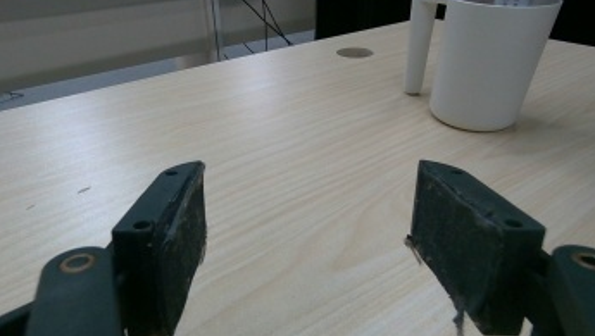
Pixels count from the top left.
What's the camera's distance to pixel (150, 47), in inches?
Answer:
56.9 inches
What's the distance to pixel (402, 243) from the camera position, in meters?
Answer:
0.204 meters
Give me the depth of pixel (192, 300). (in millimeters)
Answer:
173 millimeters
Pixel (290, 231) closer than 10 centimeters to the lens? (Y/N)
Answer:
N
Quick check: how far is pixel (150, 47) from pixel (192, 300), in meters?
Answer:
1.481 meters
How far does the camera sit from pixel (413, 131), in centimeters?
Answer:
30.9 centimeters
